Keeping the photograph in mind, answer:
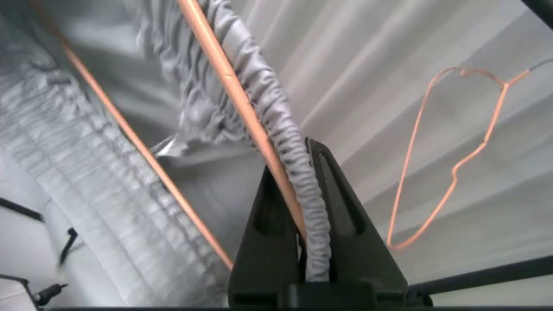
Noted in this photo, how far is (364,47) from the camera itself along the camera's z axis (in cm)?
103.9

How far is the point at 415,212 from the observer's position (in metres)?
1.071

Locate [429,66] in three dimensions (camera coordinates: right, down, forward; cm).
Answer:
(50.8, -28.6, 90.6)

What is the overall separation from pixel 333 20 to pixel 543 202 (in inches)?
35.92

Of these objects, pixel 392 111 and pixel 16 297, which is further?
pixel 392 111

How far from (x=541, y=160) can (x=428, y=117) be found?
0.319m

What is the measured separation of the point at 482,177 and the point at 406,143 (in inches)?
10.00

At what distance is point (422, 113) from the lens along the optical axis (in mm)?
958

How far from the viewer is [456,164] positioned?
0.913m

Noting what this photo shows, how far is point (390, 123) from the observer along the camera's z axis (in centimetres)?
104.9

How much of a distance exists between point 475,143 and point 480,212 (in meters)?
0.246

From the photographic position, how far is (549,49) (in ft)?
2.271

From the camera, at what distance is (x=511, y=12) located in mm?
718

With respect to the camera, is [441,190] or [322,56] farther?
[322,56]

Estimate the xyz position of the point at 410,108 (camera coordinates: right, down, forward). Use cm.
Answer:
(48.6, -16.3, 98.4)

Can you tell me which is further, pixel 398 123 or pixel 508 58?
pixel 398 123

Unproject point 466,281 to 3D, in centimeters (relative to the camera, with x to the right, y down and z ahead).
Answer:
(30.8, 20.3, 43.9)

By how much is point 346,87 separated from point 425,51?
31.7 centimetres

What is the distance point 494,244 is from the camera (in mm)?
919

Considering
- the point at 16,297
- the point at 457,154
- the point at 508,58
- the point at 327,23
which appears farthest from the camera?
the point at 327,23

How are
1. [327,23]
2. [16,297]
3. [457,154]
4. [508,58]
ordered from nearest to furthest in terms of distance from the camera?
[16,297] < [508,58] < [457,154] < [327,23]

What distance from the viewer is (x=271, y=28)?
1.282 meters

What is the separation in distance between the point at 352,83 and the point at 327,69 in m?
0.132
